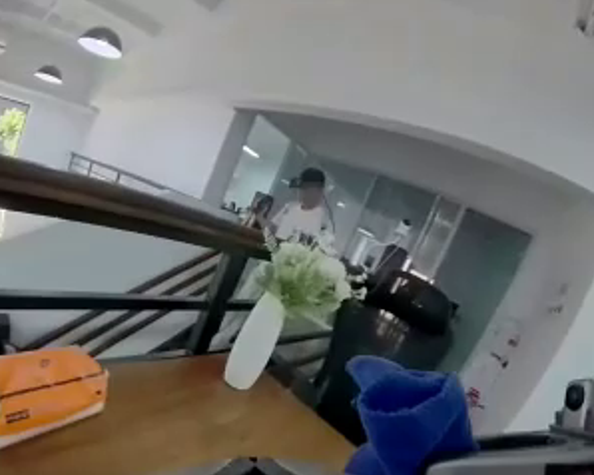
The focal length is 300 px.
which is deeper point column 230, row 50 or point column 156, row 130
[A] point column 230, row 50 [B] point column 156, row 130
[B] point column 156, row 130
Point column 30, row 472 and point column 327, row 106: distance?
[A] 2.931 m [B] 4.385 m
[A] 2.931 m
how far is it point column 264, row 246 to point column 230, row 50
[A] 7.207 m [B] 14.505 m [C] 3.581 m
[C] 3.581 m
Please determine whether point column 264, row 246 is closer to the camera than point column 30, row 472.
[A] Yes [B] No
[B] No
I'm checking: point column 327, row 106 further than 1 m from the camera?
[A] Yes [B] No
[A] Yes
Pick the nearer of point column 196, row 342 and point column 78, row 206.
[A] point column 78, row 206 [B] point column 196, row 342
[A] point column 78, row 206
